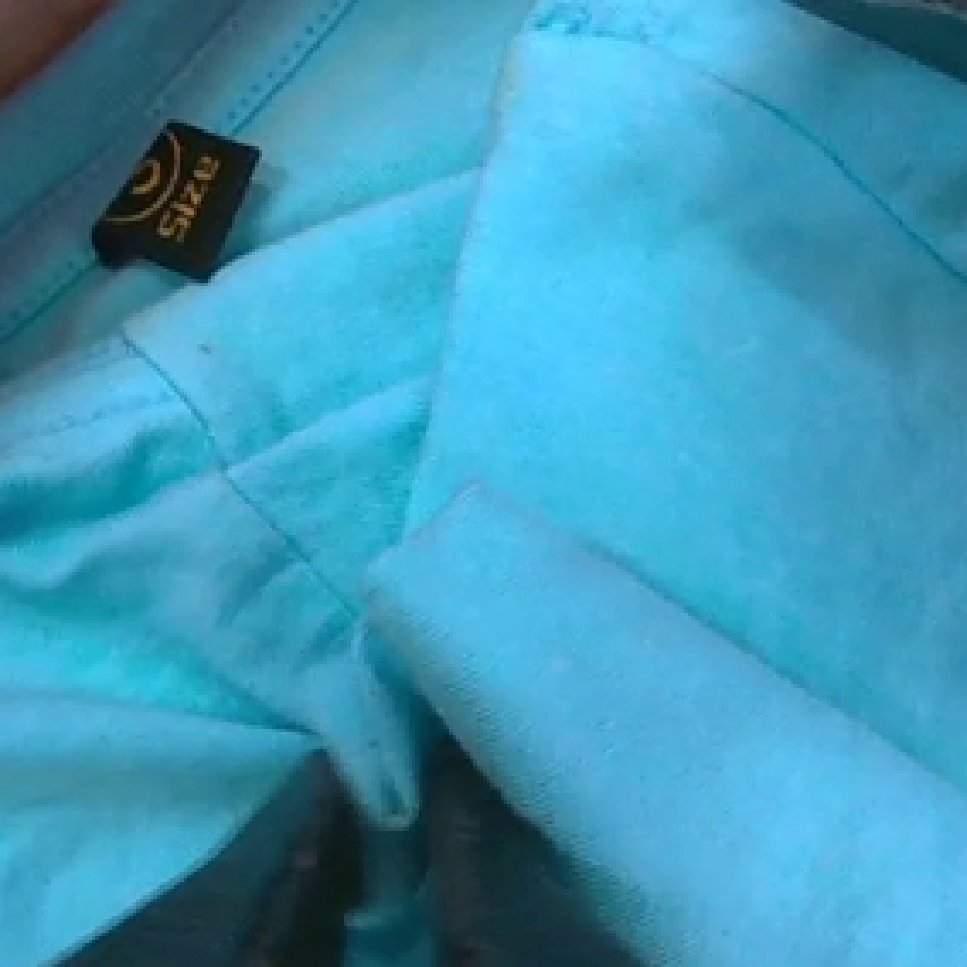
The estimated width of the collar label seen at (175, 192) is 0.5 inches.
